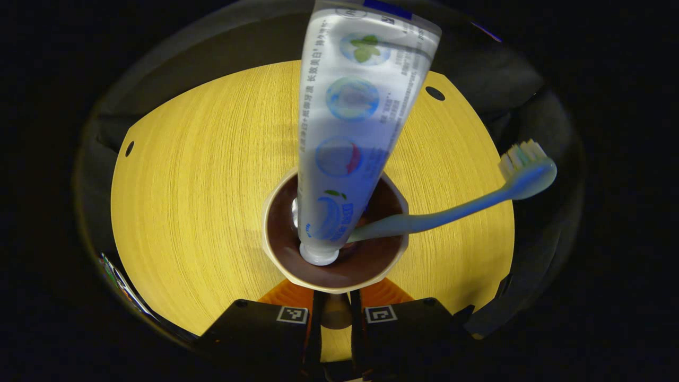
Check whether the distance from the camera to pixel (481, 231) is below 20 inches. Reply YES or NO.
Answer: YES
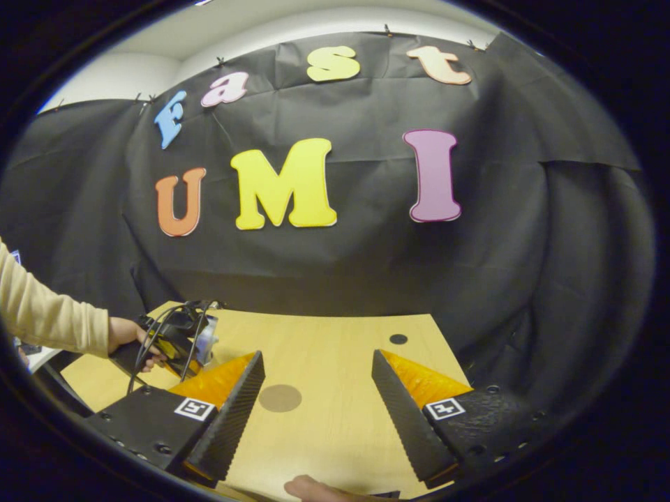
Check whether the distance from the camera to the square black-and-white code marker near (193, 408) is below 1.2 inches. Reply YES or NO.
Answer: NO
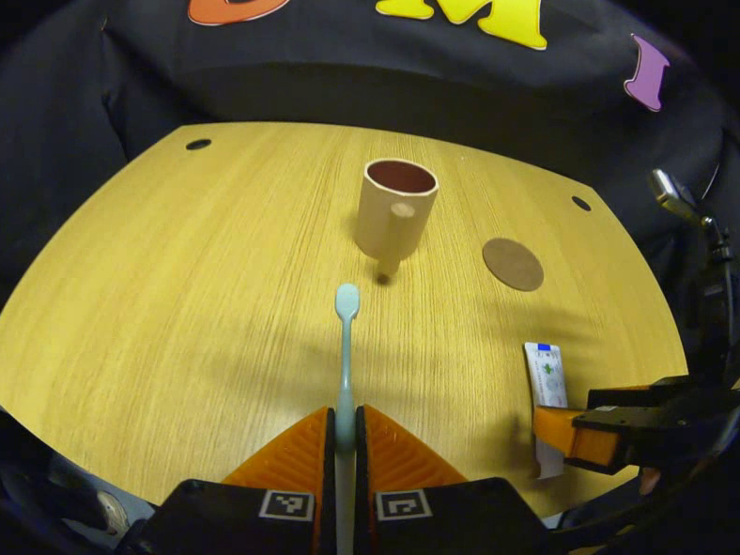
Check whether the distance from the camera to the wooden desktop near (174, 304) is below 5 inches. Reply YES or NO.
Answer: NO
